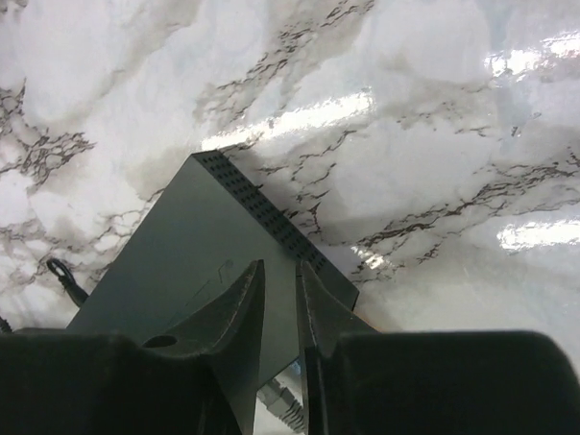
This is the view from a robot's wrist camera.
Q: Depth reading at the point at (424,215)?
a. 0.080 m
b. 0.161 m
A: b
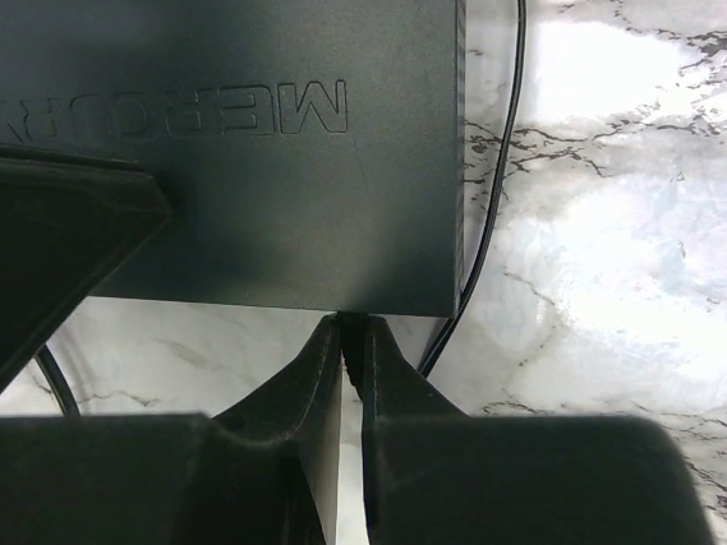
Q: Depth reading at the point at (202,342)?
a. 0.171 m
b. 0.035 m
c. 0.101 m
d. 0.059 m
A: a
